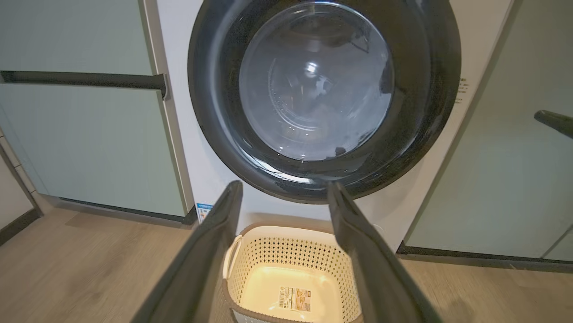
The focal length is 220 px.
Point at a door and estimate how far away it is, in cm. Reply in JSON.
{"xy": [284, 185], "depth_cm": 51.4}
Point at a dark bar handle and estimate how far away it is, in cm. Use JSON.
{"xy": [90, 80], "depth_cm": 48.2}
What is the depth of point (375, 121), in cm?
43.4
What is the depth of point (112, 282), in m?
0.584
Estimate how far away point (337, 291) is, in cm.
56.4
